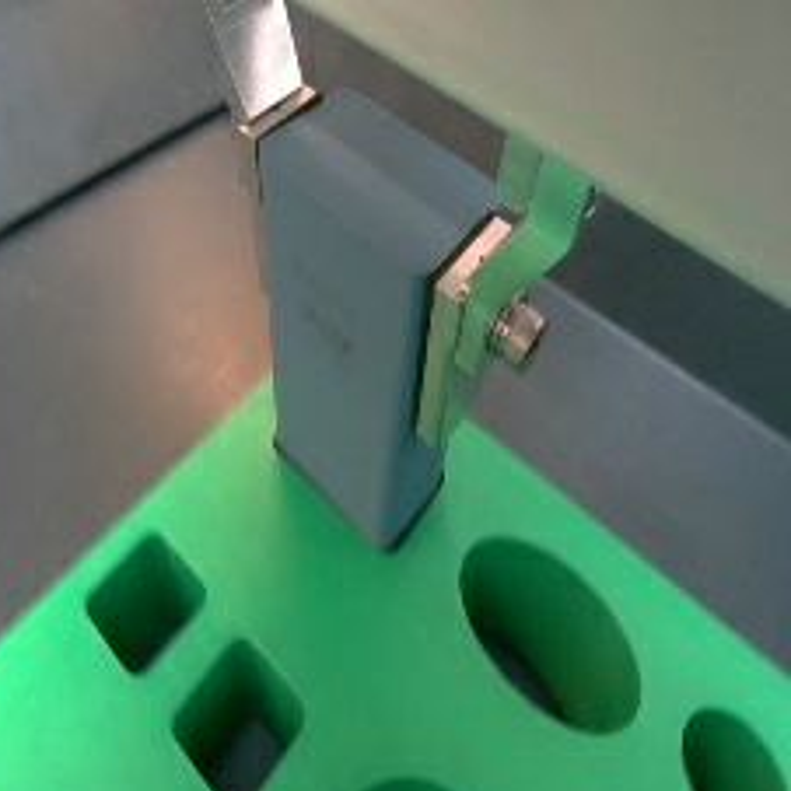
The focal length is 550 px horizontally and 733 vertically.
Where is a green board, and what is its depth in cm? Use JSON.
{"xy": [232, 610], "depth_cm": 15.9}
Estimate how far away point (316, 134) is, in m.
0.123
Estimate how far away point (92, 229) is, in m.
0.328
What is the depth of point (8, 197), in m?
0.323
